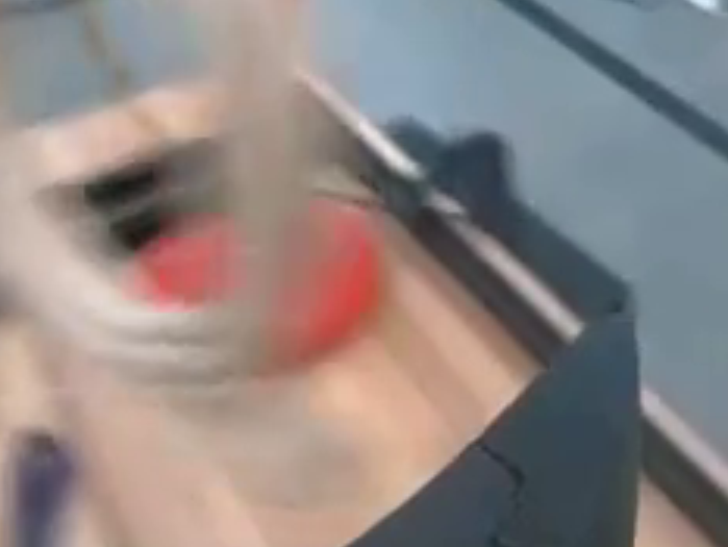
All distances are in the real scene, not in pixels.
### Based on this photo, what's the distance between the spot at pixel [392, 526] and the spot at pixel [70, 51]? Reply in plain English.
About 268.3 cm.

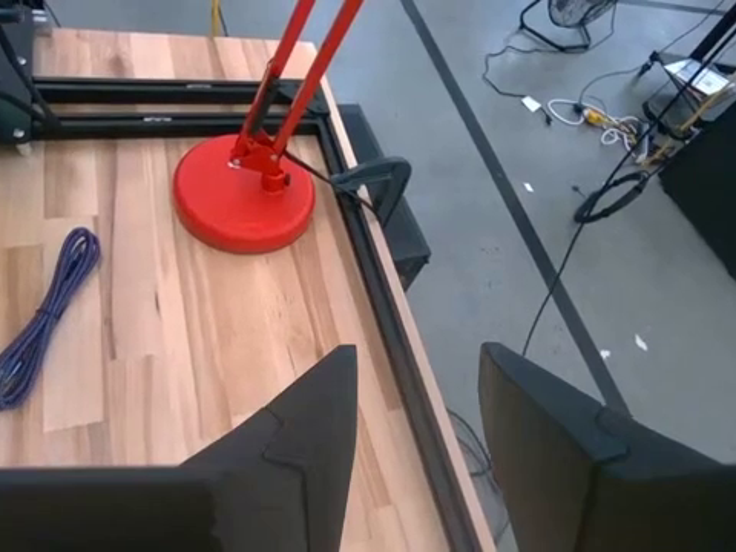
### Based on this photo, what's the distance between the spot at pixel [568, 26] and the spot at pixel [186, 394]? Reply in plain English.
About 294.6 cm.

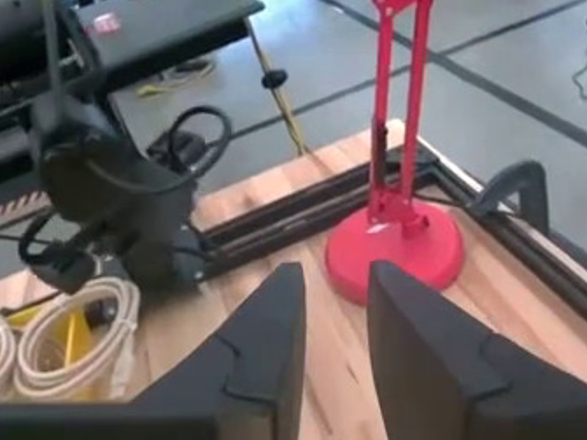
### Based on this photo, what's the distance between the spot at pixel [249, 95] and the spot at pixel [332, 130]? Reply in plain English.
About 76.2 cm.

